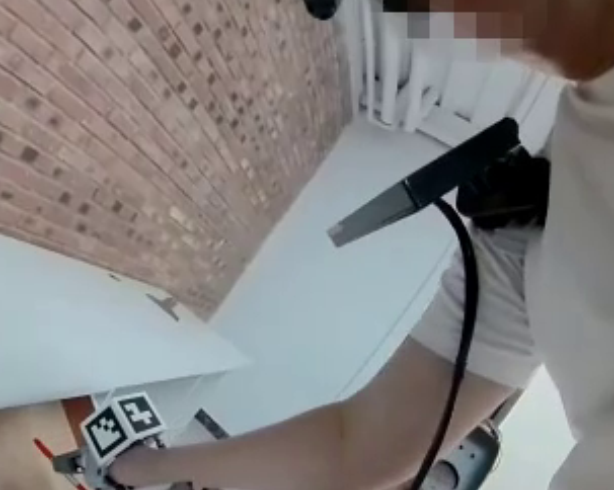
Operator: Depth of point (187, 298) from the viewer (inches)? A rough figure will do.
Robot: Roughly 70 inches.
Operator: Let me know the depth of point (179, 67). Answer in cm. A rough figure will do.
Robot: Approximately 100 centimetres.
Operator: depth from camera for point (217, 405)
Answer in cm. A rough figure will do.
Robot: 200 centimetres from the camera.
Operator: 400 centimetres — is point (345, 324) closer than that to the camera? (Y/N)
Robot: Y
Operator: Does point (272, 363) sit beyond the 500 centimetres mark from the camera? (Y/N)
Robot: N
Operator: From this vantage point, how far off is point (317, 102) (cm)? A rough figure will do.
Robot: 203 centimetres, roughly.
